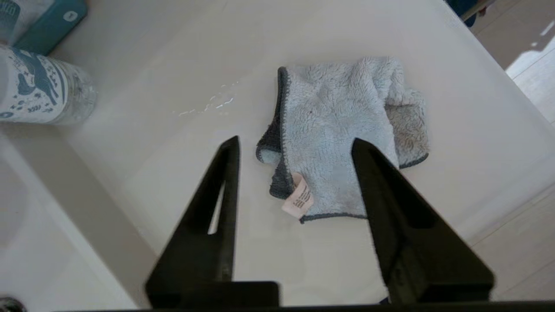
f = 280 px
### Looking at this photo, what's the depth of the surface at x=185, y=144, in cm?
29.3 cm

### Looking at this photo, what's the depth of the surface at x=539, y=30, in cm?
94.1 cm

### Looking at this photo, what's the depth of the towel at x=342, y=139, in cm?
21.6 cm

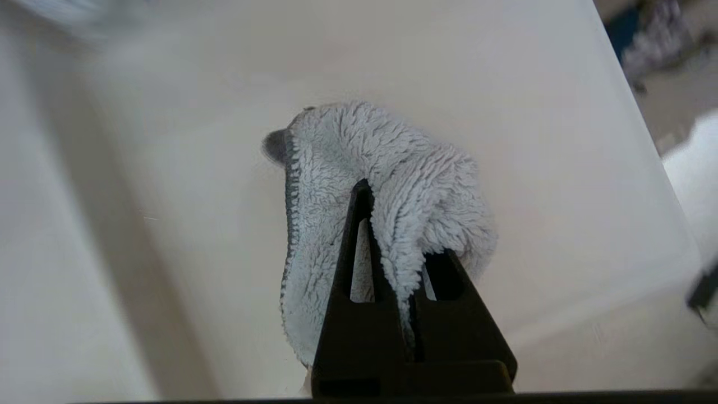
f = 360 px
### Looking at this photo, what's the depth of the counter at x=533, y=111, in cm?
26.7 cm

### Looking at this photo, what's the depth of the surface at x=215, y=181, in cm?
27.7 cm

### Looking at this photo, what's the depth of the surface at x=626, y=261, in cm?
26.3 cm

